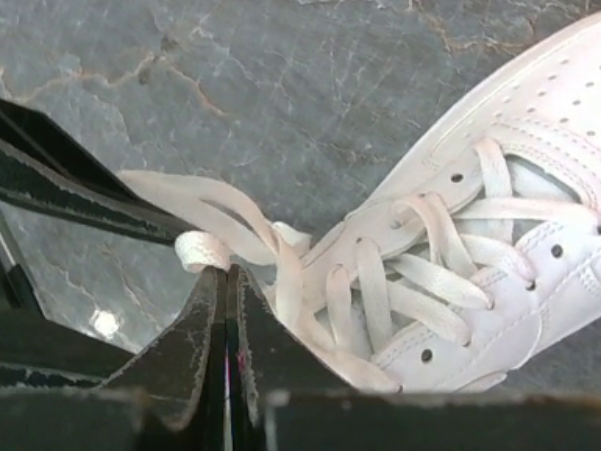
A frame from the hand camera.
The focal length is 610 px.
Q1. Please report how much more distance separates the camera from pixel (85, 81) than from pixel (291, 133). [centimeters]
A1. 8.5 cm more distance.

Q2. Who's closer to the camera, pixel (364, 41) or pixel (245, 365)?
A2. I'd say pixel (245, 365).

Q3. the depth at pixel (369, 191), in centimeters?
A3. Estimated at 30.3 cm.

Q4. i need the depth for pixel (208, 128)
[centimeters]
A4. It's 35.4 cm away.

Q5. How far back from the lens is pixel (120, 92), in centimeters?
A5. 39.3 cm or so.

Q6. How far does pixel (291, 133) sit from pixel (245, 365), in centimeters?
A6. About 25.0 cm.

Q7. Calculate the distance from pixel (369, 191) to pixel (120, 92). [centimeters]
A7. Roughly 19.1 cm.

